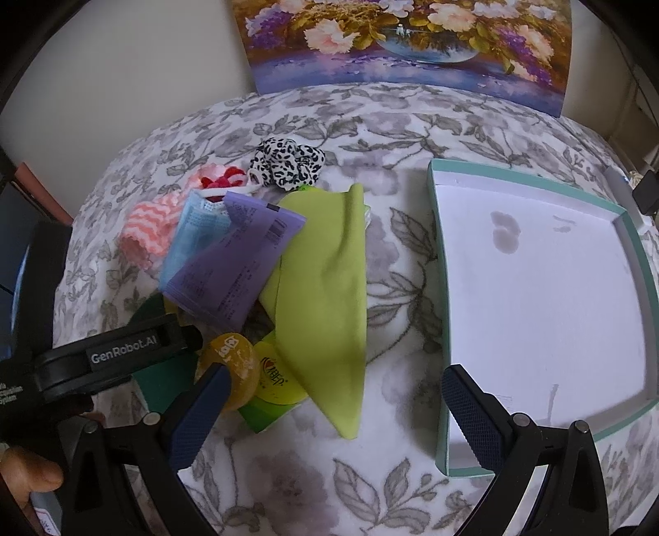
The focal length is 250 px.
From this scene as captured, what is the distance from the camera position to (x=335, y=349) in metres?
0.14

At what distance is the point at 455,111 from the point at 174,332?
0.39 meters

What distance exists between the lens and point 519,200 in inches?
7.24

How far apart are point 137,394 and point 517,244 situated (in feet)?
1.19

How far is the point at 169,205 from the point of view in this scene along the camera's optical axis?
218mm

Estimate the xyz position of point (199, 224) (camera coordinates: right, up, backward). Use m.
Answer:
(-0.095, 0.046, -0.157)

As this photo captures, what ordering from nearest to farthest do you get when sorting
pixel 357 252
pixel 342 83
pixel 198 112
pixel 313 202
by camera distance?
pixel 357 252 < pixel 313 202 < pixel 342 83 < pixel 198 112

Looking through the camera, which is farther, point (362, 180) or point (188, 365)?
point (362, 180)

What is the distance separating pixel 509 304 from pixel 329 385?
0.14 meters

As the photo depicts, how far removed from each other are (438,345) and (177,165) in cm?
40.7

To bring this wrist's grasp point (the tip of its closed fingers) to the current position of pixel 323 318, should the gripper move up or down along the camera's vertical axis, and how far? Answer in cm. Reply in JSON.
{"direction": "up", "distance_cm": 2.0}

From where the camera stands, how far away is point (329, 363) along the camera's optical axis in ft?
0.45

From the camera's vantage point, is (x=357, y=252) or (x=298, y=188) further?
(x=298, y=188)

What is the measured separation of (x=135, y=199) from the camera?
292 millimetres

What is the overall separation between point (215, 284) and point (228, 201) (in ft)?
0.19

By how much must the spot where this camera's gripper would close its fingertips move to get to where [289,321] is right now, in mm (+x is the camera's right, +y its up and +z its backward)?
(-26, 19, -15)

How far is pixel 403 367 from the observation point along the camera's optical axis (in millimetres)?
153

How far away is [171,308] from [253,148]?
22.1cm

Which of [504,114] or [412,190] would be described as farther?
[504,114]

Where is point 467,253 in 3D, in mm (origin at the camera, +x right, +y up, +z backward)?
(102, 28, -173)

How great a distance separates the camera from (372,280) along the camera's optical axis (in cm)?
17.9

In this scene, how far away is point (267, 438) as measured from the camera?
0.15m

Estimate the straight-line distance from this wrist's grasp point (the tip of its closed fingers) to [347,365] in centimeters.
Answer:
1.3

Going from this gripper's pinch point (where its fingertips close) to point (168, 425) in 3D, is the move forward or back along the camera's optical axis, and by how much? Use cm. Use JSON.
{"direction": "back", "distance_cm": 6.9}

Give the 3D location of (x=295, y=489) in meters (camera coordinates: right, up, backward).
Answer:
(-0.026, -0.132, -0.129)

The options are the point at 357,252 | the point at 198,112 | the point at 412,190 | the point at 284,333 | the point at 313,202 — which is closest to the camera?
the point at 284,333

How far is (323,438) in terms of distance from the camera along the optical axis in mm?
142
